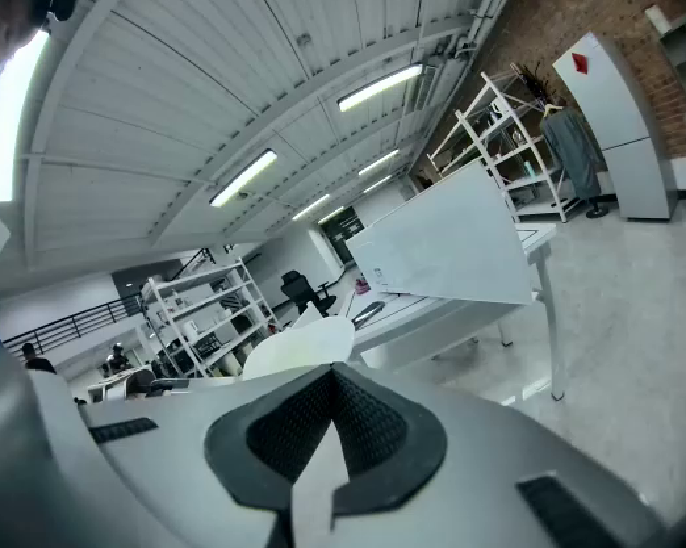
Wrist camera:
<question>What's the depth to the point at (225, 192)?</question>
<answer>That's 236.6 centimetres.</answer>
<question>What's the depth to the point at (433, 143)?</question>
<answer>That's 432.5 centimetres.</answer>
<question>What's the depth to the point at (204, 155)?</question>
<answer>That's 191.8 centimetres.</answer>
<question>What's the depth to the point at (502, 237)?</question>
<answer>That's 25.9 centimetres.</answer>
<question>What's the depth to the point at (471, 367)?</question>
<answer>That's 108.5 centimetres.</answer>
